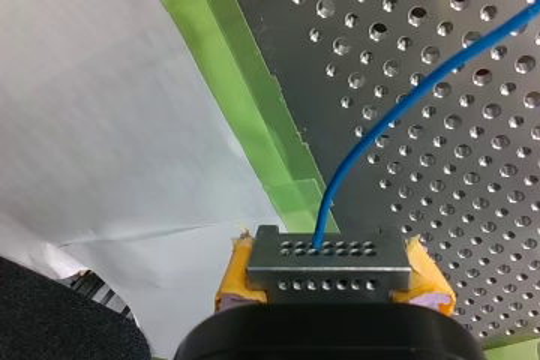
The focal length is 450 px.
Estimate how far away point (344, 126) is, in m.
0.26
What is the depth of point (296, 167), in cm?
29.2
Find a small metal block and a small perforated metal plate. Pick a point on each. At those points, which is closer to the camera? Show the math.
Small metal block: at (351, 272), depth ≈ 10.9 cm
Small perforated metal plate: at (497, 174), depth ≈ 26.2 cm
Comparison: 10.9 < 26.2
Answer: small metal block
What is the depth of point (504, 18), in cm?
20.9
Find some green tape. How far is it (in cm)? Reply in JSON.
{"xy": [210, 23], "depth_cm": 24.2}
